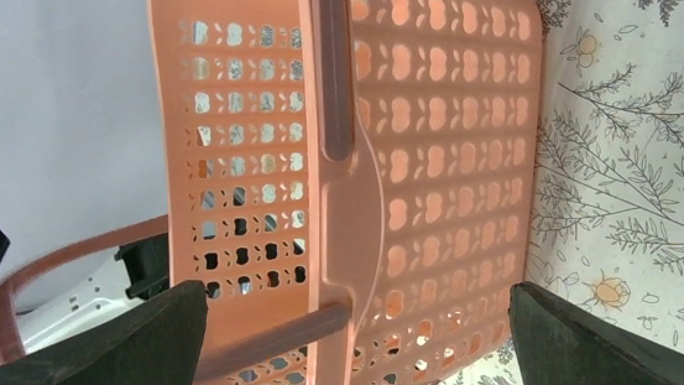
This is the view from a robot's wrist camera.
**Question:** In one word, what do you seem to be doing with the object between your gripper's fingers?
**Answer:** Grasping

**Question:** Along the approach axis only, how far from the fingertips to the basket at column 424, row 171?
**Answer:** ~3.7 inches

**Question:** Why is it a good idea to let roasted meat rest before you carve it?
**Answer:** Resting helps the meat hold on to its juices, so less runs out when it is cut.

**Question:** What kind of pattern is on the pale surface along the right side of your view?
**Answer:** Line-drawn flowers and leafy sprigs

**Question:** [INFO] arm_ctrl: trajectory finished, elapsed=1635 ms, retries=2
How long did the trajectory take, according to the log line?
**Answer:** 1635 ms

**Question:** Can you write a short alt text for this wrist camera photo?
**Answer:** A peach-orange plastic container with rows of cut-out holes sits between two dark gripper fingers.

